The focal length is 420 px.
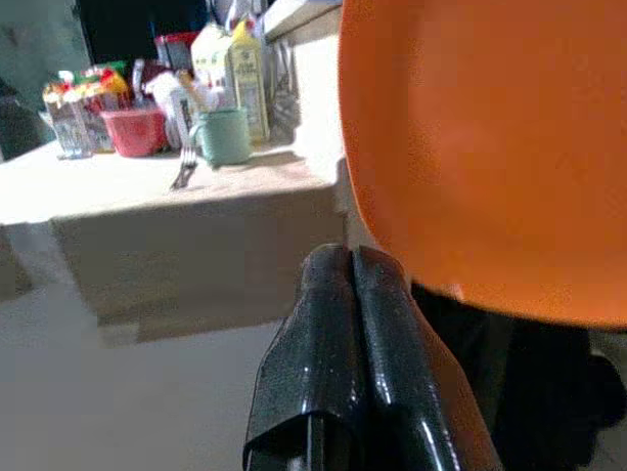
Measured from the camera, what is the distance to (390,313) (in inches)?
2.74

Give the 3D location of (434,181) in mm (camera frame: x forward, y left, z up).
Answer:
(219, -64, 28)

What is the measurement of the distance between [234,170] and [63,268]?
0.24 meters

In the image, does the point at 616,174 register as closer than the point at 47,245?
Yes

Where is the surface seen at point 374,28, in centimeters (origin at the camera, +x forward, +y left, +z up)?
(20.2, -3.0, 10.2)

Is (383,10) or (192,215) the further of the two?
(192,215)

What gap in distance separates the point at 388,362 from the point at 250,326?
462 mm

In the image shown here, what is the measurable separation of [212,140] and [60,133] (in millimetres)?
394

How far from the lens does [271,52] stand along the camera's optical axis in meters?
0.88

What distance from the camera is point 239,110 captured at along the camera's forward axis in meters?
0.62

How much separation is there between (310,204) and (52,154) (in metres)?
0.63

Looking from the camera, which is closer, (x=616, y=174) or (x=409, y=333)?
(x=409, y=333)

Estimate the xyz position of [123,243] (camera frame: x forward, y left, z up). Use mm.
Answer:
(432, 198, -8)

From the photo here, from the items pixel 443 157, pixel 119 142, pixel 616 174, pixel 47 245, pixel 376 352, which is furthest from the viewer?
pixel 119 142

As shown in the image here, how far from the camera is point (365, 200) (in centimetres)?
23.4

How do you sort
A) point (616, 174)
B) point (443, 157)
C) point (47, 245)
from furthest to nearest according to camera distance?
point (47, 245) → point (443, 157) → point (616, 174)

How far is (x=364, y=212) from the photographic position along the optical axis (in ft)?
0.77

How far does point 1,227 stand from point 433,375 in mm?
473

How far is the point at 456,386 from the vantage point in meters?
0.06

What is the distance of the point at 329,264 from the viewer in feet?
0.28

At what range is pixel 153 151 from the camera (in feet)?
2.48

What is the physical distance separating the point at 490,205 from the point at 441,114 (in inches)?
2.03

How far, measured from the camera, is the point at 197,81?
78.8cm
